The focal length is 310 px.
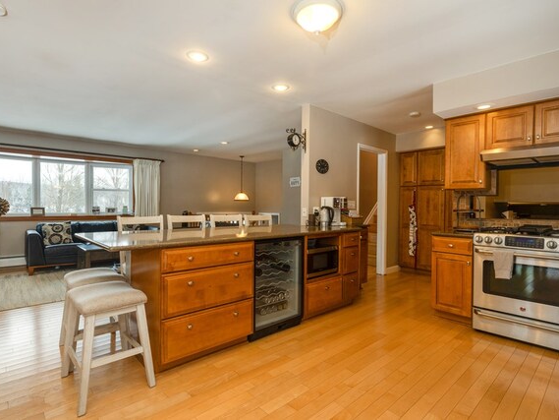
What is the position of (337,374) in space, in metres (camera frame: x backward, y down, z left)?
(-2.10, 1.12, -0.40)

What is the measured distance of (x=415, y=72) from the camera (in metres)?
2.89

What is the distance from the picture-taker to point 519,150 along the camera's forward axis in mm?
2847

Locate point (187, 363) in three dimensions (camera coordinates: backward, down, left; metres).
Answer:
(-2.21, 1.10, 0.67)

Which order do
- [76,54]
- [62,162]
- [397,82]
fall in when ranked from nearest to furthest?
1. [76,54]
2. [397,82]
3. [62,162]

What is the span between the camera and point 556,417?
1.70 meters

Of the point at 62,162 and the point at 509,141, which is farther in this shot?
the point at 62,162

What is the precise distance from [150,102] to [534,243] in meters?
4.26

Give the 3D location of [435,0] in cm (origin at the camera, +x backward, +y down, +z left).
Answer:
(-186, -126, -94)

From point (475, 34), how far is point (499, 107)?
3.48 feet

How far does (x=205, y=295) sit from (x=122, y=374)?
0.75 meters

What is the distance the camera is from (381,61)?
2.67 meters

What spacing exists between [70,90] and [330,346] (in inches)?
149

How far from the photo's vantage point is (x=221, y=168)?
326 inches

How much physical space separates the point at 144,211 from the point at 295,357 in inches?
219

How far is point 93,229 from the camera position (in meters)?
5.76

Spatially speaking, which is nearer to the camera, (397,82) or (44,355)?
(44,355)

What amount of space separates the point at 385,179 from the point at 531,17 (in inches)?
125

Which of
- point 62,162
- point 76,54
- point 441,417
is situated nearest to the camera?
point 441,417

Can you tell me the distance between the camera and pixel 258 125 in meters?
4.96

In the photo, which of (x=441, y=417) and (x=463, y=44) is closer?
(x=441, y=417)

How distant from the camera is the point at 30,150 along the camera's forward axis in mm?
5497

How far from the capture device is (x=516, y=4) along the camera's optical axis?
190cm
